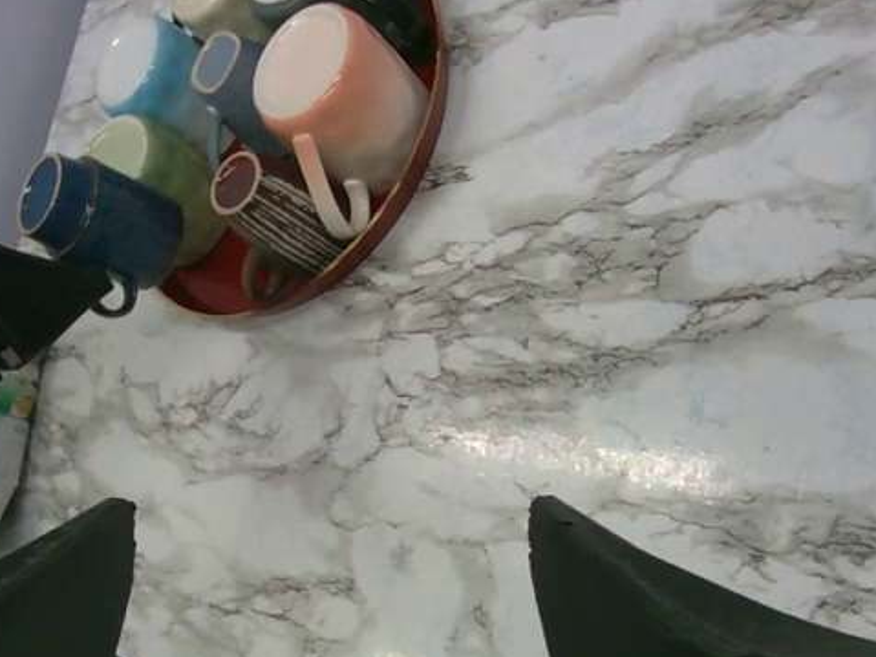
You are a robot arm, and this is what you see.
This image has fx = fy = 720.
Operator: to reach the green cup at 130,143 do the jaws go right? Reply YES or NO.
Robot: NO
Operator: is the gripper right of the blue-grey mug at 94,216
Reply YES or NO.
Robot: YES
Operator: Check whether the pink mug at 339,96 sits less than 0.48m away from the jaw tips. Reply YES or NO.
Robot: YES
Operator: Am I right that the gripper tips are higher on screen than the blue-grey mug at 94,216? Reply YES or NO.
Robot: NO.
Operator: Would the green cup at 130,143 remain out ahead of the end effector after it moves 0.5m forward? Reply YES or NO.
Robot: NO
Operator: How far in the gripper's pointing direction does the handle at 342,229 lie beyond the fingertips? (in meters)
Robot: Looks like 0.301m.
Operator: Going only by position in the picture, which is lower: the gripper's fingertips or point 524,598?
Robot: In the picture, point 524,598 appears lower than the gripper's fingertips.
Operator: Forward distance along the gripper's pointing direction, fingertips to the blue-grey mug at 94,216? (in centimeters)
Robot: 27.1cm forward.
